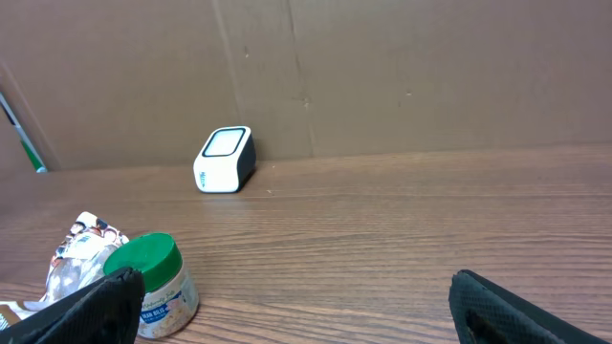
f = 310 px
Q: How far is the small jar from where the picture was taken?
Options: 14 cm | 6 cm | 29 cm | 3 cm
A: 29 cm
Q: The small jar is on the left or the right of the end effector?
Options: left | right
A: left
